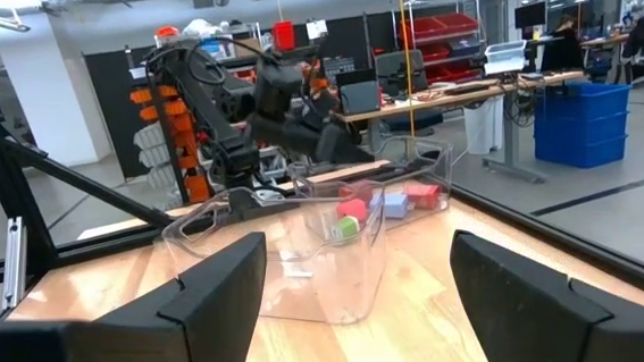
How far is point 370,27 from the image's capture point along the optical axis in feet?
16.49

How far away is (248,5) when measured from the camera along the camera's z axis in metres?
4.64

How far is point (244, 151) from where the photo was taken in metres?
0.68

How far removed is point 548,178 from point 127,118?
3957 millimetres

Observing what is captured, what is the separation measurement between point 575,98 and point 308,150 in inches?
118.21

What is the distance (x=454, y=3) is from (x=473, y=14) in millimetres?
291

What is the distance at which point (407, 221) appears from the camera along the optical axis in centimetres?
59.3

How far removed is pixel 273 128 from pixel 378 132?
2.28m

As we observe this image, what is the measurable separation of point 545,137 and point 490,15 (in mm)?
2749

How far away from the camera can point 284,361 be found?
0.35 metres

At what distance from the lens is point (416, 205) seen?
62.9 centimetres

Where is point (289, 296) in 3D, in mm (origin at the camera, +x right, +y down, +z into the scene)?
(-38, 135, 427)

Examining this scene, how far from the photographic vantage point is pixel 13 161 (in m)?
0.59

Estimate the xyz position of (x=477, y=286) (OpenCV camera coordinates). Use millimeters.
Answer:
(38, 26, 89)

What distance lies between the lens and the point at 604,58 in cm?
461.2

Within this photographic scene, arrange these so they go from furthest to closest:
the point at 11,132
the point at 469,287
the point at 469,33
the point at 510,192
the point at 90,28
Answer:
the point at 469,33
the point at 90,28
the point at 510,192
the point at 11,132
the point at 469,287

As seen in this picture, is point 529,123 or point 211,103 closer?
point 211,103

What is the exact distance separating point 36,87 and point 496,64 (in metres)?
5.02

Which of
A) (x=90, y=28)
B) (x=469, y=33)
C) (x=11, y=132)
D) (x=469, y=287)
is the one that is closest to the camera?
(x=469, y=287)

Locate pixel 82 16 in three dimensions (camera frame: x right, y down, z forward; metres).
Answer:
(-2.839, -1.950, 4.306)

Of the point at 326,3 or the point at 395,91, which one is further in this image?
the point at 326,3

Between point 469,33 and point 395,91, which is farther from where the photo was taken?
point 469,33

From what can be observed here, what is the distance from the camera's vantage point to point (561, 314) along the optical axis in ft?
0.20
